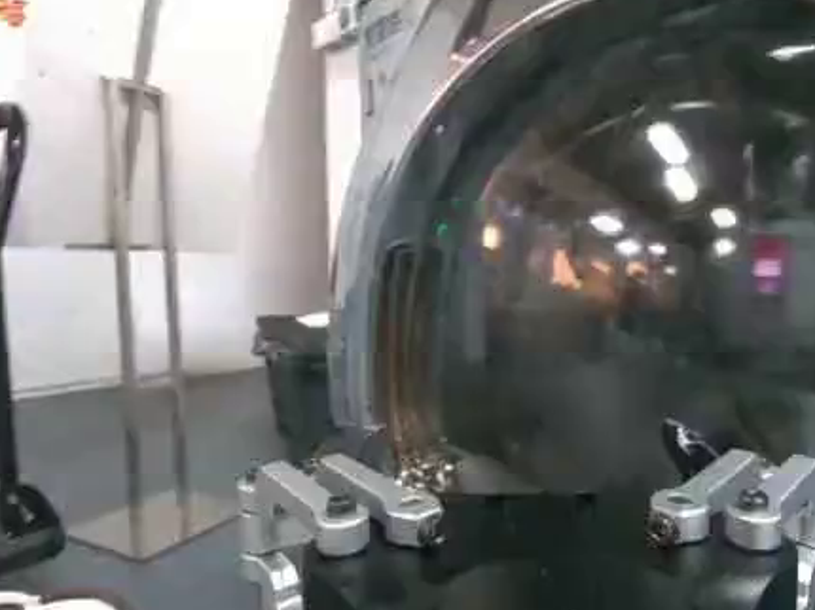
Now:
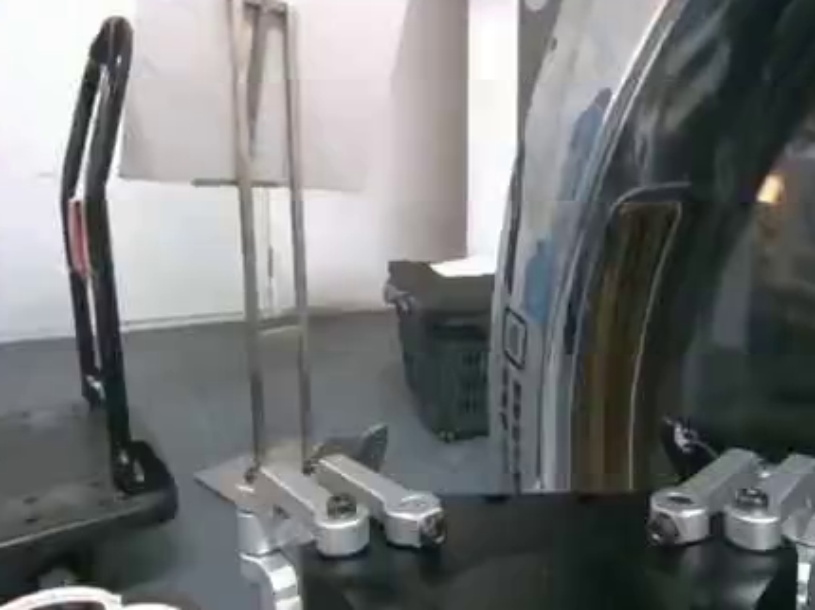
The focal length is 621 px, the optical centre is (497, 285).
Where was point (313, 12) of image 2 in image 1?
[184, 94]
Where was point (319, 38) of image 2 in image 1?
[191, 117]
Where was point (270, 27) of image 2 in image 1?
[144, 108]
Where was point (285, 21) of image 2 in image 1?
[158, 103]
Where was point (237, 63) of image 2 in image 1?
[113, 140]
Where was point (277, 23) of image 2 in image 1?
[151, 105]
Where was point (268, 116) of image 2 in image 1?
[142, 186]
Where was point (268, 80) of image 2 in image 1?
[142, 154]
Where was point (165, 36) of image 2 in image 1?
[45, 115]
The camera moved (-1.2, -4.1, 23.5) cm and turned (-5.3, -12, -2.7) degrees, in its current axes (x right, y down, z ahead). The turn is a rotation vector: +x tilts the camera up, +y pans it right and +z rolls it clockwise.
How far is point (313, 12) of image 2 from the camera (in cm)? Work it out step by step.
In image 1: (184, 94)
Lens distortion: small
Corrected for the turn = (184, 94) rotated by (5.3, 12, 2.7) degrees = (336, 35)
Parallax in x = 336 - 313 = 23 px
Pixels from centre = 336 - 497 = -161 px
Depth = (focal length · move right - pixels from centre · move ahead) / parallax = (621 · (-1.2) - (-161) · 23.5) / 23 = (-745.2 - (-3783.5)) / 23 = 3038.3 / 23 = 132.1 cm
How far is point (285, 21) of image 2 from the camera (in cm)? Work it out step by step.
In image 1: (158, 103)
Lens distortion: small
Corrected for the turn = (158, 103) rotated by (5.3, 12, 2.7) degrees = (313, 45)
Parallax in x = 313 - 285 = 28 px
Pixels from centre = 313 - 497 = -184 px
Depth = (focal length · move right - pixels from centre · move ahead) / parallax = (621 · (-1.2) - (-184) · 23.5) / 28 = (-745.2 - (-4324)) / 28 = 3578.8 / 28 = 127.8 cm
